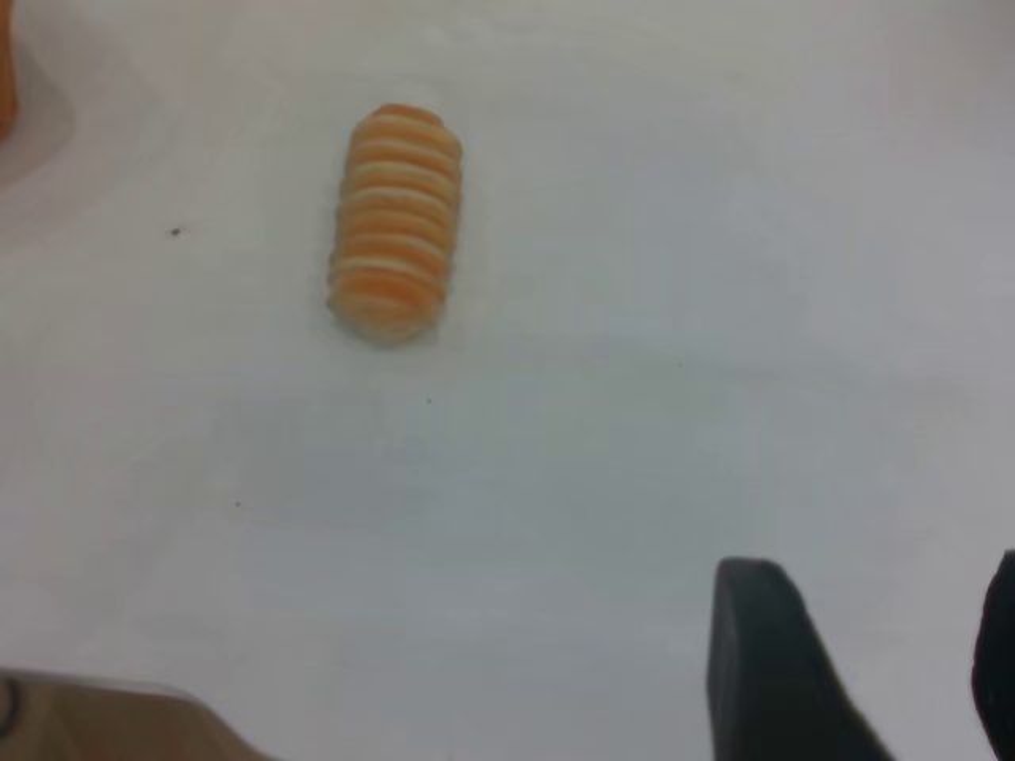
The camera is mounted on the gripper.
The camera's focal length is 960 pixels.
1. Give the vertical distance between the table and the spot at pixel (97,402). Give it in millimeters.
0 millimetres
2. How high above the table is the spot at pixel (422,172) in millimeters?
38 millimetres
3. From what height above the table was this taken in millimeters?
423 millimetres
